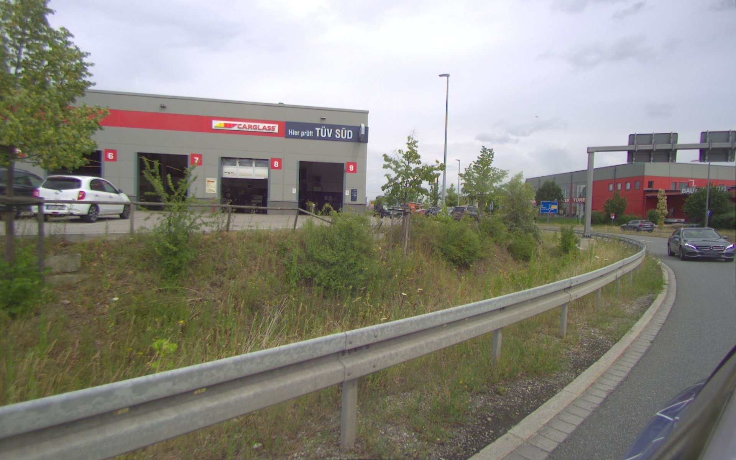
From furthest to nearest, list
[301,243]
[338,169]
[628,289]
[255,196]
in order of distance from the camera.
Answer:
[338,169], [255,196], [301,243], [628,289]

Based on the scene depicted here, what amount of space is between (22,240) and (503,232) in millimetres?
21260

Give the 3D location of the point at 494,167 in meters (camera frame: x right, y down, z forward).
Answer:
(7.10, -3.00, 20.50)

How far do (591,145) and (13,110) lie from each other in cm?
3266

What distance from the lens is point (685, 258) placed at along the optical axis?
684 inches

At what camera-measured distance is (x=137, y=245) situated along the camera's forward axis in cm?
875

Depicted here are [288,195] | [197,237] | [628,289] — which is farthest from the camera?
[288,195]

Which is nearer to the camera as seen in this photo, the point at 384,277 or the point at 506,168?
the point at 384,277

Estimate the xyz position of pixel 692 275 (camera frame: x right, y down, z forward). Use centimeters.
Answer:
(1019, 148, 1176)

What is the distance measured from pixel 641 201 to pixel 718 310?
263 feet

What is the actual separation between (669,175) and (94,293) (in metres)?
90.0

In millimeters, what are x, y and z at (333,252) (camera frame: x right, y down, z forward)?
(-867, 747, 11059)

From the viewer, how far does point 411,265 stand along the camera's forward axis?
13.7 metres

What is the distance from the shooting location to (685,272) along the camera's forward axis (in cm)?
1254

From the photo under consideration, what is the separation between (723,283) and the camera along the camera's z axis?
9953 millimetres

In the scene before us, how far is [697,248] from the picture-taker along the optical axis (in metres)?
16.7

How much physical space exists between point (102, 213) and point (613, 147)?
3207 cm

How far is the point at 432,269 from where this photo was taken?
14.4m

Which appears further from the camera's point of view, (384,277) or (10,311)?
(384,277)

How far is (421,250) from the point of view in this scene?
14969mm

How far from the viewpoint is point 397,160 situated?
14796mm

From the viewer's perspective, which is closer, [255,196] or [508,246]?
[508,246]

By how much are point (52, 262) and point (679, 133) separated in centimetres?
3569
